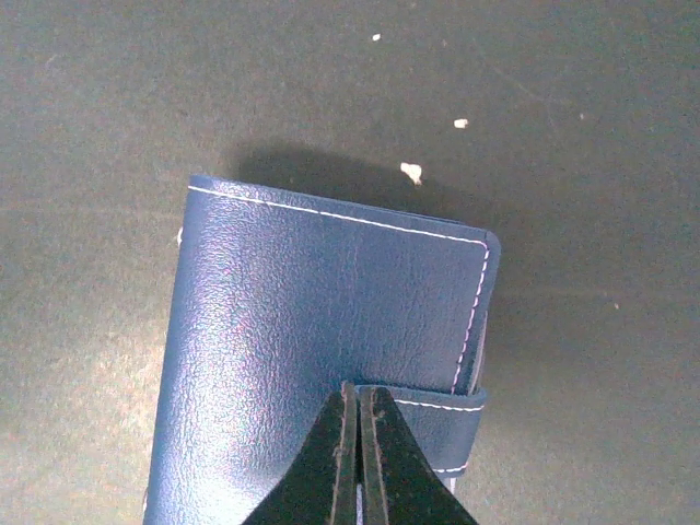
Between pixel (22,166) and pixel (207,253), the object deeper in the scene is pixel (22,166).
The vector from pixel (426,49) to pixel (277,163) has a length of five centimetres.
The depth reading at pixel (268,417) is ten centimetres.
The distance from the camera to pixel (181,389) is ten centimetres.
